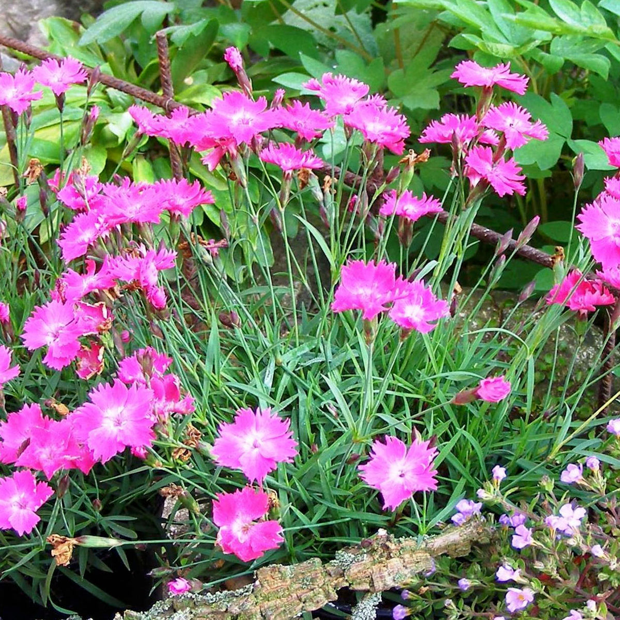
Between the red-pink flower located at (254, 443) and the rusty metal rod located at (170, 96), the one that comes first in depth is the red-pink flower.
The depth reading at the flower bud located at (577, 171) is 50.2 cm.
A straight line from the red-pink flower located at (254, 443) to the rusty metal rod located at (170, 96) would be 31.8 cm long.
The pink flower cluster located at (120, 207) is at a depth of 46.9 cm.
